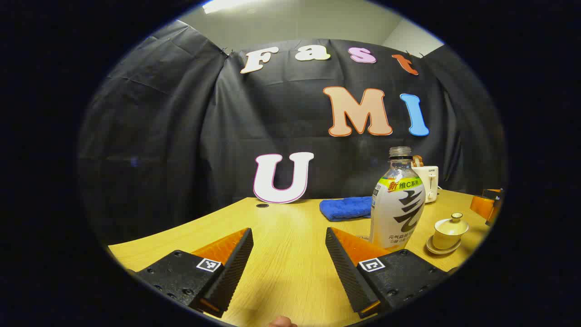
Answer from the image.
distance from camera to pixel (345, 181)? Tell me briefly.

Seen from the camera, pixel (345, 181) lies at a depth of 65.8 centimeters.

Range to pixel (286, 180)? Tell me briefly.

Seen from the camera, pixel (286, 180) lies at a depth of 67.0 centimeters.

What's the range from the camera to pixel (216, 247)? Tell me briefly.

From the lens, pixel (216, 247) is about 8.9 centimeters away.

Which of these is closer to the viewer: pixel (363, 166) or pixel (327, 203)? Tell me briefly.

Comparing pixel (363, 166) and pixel (327, 203), the smaller distance from the camera belongs to pixel (327, 203).

